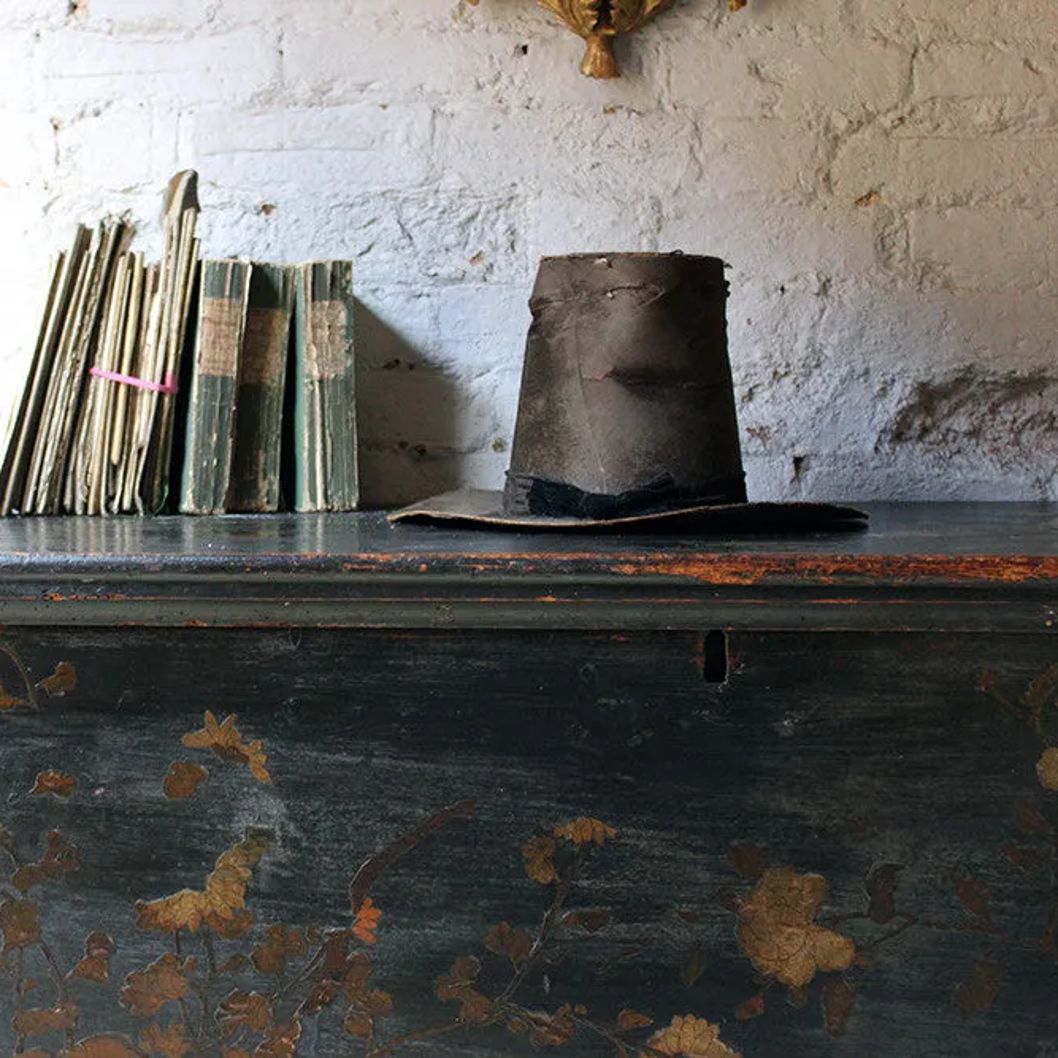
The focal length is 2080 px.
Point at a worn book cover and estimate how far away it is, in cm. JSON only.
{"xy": [72, 370], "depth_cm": 142.7}
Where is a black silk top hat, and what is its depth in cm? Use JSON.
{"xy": [628, 411], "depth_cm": 129.2}
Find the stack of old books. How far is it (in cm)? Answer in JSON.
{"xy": [184, 381], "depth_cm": 143.9}
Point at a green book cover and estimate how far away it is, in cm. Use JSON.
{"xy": [213, 384], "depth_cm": 142.1}
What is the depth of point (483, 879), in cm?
116.6
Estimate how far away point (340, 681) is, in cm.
117.4
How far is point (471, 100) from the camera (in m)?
1.538
